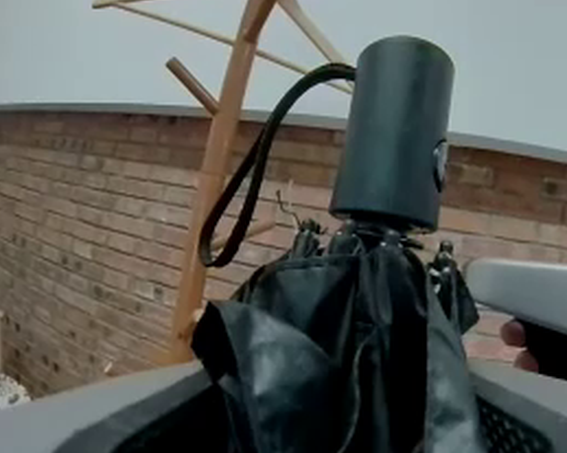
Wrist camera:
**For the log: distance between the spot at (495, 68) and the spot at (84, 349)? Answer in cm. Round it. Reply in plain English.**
I get 147 cm.

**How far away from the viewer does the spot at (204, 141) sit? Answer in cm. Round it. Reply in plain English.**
Roughly 94 cm from the viewpoint.

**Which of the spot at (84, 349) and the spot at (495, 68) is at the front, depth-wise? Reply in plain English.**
The spot at (495, 68).

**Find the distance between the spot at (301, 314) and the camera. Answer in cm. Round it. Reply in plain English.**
Roughly 9 cm from the viewpoint.

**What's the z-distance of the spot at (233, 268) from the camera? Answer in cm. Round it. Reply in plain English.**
Around 89 cm.

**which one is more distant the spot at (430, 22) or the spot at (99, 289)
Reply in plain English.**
the spot at (99, 289)

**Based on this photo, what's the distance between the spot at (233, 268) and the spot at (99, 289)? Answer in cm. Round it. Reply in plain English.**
Approximately 51 cm.

